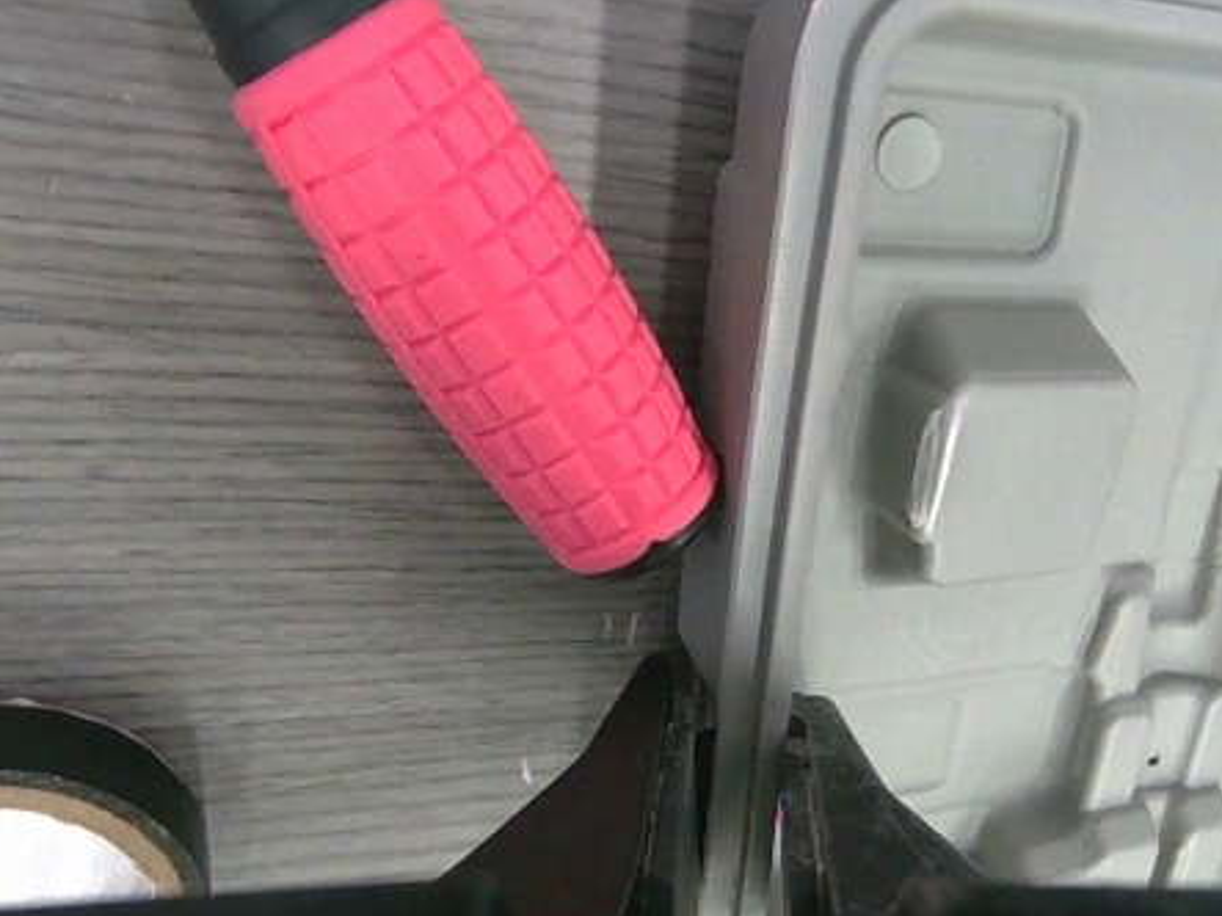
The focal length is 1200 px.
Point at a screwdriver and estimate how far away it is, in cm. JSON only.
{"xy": [406, 161], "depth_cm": 9.6}
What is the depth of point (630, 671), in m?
0.150
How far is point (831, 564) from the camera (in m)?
0.146
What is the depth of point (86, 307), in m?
0.108
